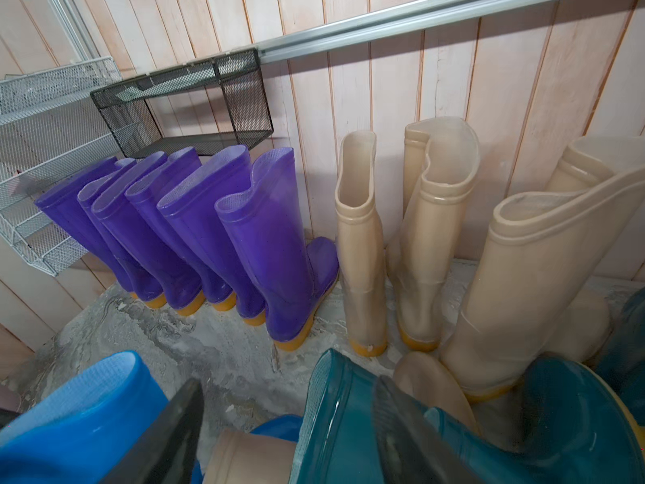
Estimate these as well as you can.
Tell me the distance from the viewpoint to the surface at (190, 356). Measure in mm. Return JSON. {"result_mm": 462}
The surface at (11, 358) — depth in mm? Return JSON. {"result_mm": 512}
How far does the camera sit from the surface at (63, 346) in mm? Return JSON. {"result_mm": 511}
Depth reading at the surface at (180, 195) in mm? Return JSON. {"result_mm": 317}
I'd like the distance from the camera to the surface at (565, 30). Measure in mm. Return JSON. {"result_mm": 359}
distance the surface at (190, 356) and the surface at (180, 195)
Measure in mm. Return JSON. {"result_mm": 292}
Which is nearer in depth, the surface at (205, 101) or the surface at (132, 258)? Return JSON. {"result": "surface at (132, 258)"}
